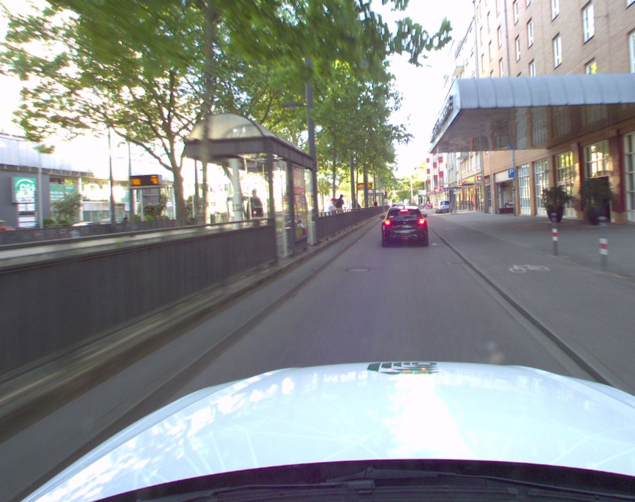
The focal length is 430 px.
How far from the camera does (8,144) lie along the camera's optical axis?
47988 mm

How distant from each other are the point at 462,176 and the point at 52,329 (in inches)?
2271

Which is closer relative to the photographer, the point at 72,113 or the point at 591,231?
the point at 591,231

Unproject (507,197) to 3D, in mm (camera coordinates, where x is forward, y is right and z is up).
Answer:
(38426, 18581, 4991)

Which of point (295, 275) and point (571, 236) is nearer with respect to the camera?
point (295, 275)

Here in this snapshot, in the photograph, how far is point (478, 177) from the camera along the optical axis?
143 ft

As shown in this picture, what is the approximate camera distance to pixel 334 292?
7954mm

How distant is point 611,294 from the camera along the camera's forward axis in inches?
228

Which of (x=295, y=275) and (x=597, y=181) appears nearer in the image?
(x=295, y=275)

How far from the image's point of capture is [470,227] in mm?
21857

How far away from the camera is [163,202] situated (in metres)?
59.5

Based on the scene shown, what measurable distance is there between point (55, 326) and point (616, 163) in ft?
64.0

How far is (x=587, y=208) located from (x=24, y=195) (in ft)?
146

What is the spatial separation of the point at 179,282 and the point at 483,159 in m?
42.5

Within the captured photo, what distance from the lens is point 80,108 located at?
27365mm

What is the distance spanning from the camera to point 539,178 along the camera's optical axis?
26270 mm

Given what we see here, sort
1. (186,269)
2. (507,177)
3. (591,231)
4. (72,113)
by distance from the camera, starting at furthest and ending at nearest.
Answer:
(507,177), (72,113), (591,231), (186,269)

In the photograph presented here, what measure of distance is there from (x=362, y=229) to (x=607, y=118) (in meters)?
14.0

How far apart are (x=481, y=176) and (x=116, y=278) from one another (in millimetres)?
44152

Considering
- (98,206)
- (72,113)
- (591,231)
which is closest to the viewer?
(591,231)

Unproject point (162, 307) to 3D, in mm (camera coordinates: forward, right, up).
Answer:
(5028, -1576, -557)

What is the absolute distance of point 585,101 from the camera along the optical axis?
40.2 ft

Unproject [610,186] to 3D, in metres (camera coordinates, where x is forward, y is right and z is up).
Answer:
(15.80, 12.36, 2.58)
